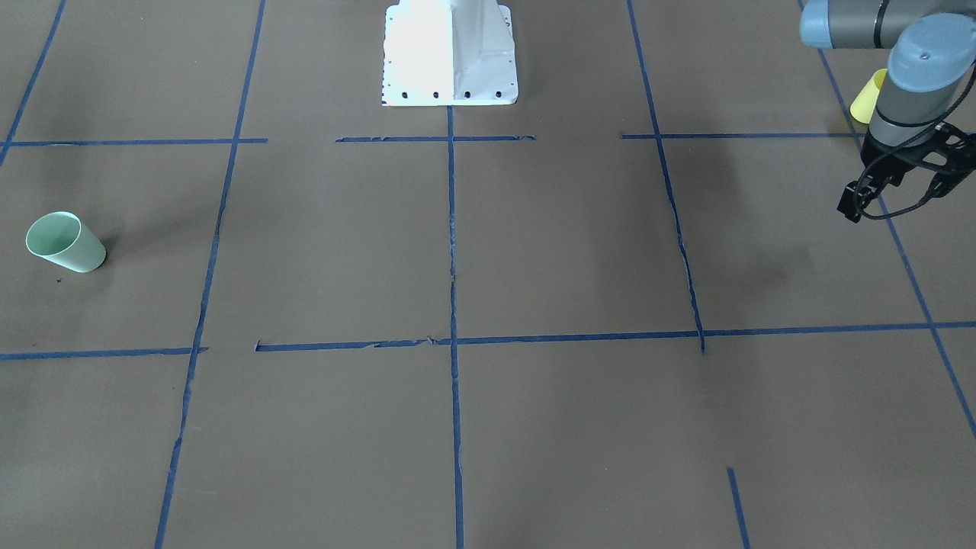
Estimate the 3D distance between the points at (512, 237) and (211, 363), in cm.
51.6
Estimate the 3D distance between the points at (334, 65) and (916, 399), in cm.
118.1
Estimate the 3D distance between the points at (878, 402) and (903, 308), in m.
0.185
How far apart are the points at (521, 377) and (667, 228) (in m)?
0.378
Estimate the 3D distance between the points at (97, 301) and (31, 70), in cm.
53.4
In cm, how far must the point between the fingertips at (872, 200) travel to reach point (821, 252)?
11.8
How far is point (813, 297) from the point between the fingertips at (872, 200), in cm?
17.8
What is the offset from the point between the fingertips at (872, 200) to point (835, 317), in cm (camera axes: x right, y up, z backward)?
-3.8, -19.1, -3.4
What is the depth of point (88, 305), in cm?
83.6
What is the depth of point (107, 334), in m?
0.817
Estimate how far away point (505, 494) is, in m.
0.748
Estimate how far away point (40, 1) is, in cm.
107.7
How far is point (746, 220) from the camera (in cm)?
95.5
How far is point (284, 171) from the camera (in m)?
0.952
